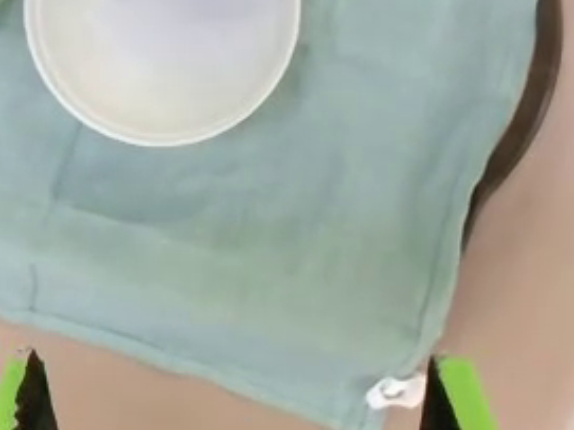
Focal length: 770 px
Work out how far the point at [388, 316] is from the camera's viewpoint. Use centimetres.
The camera sees the point at [388, 316] at a depth of 36.4 centimetres.

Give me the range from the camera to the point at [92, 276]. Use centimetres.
From where the picture was taken, the point at [92, 276] is about 35.5 centimetres away.

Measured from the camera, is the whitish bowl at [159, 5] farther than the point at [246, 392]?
no

